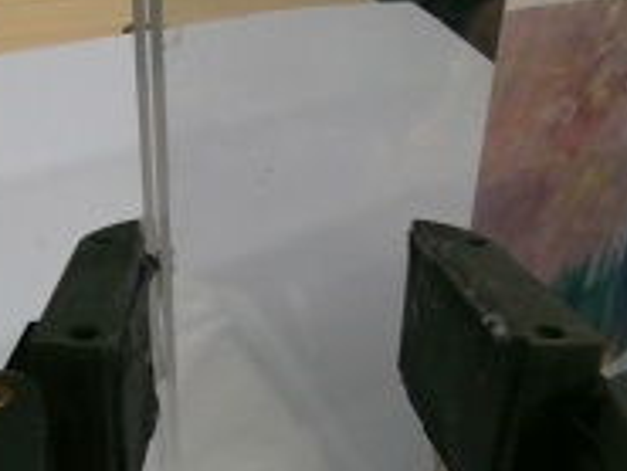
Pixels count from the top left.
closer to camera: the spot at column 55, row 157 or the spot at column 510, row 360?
spot at column 510, row 360
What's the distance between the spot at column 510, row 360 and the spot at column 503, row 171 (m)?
0.075
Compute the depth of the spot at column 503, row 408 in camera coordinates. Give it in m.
0.083
